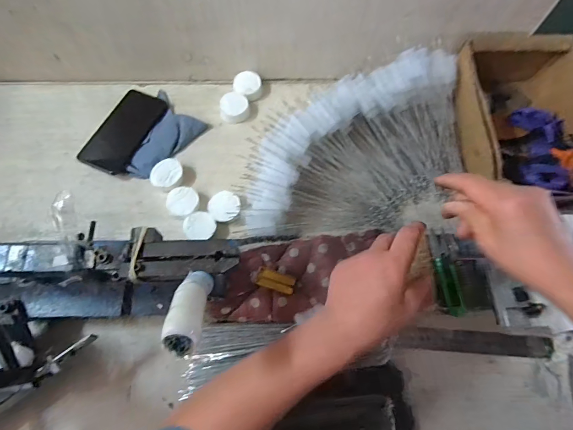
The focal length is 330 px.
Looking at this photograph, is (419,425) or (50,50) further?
(50,50)

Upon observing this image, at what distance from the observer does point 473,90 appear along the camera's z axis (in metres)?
0.518

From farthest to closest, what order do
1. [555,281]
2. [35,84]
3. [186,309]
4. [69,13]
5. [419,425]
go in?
1. [35,84]
2. [69,13]
3. [419,425]
4. [555,281]
5. [186,309]

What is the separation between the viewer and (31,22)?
1.614ft

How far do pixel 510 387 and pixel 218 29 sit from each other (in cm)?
65.8

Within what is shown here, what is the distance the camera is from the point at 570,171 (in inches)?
19.50

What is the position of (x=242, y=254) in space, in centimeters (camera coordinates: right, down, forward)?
(-5.8, 5.2, 43.1)

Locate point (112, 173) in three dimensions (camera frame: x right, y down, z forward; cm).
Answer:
(-27.7, -6.6, 51.6)

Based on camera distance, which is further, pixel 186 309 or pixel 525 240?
pixel 525 240

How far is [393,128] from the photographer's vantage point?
0.523m

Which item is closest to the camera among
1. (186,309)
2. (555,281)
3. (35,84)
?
(186,309)

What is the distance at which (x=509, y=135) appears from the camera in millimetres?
590

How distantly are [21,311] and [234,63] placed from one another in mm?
480

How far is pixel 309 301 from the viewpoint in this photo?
423 mm

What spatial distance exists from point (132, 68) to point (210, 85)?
5.42 inches

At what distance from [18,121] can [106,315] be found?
37.7 centimetres

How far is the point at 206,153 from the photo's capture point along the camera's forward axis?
1.785 ft

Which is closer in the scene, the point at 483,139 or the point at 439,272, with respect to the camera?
the point at 439,272

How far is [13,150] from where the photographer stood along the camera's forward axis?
1.690 ft

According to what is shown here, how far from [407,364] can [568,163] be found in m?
0.370

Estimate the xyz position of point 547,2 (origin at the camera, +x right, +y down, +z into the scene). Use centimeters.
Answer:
(38.1, -31.1, 50.6)

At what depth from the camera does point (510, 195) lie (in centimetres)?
28.2

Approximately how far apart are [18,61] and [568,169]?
882 mm
